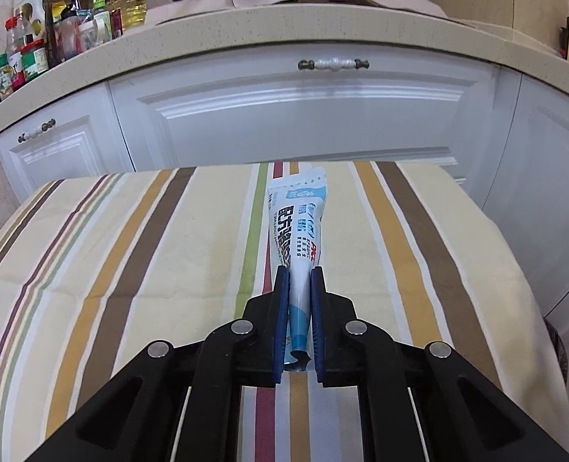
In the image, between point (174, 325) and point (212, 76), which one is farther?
point (212, 76)

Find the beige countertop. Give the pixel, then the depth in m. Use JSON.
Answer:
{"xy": [256, 35], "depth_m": 0.324}

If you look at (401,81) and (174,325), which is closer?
(174,325)

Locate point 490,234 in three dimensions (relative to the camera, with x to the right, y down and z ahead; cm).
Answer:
(22.0, 0.9, 23.0)

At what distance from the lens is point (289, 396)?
15.0 cm

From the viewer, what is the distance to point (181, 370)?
0.069 m

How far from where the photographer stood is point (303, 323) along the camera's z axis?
0.346 feet

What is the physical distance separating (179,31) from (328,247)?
37.1 centimetres

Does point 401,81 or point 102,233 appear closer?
point 102,233

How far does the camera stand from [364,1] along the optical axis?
0.337 metres

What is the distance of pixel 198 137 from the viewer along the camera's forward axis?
0.447 meters

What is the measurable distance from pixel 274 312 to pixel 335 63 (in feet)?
1.314

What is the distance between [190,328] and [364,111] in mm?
445

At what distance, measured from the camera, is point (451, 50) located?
0.345 m

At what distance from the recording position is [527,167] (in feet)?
1.304

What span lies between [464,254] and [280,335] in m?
0.218

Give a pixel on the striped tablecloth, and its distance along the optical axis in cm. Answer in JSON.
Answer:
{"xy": [125, 259], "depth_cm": 24.7}

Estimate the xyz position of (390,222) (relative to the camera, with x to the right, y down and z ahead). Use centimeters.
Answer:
(10.7, -0.8, 26.1)

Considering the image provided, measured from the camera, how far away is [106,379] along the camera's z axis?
6.02 inches
